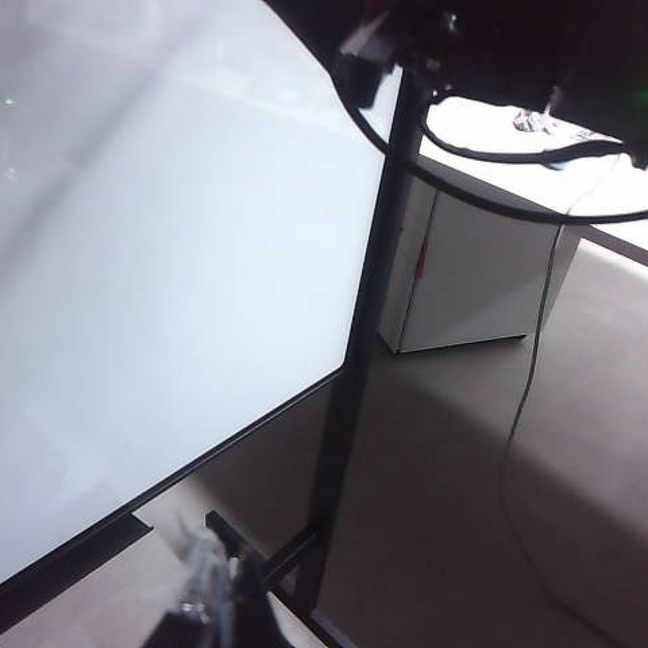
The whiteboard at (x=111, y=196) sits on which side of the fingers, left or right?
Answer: Going by the photo, left.
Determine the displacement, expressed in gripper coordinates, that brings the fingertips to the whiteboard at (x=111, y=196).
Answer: Shift 10.8 centimeters left, 4.1 centimeters down and 32.6 centimeters forward.
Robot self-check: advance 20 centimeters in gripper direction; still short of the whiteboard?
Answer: yes
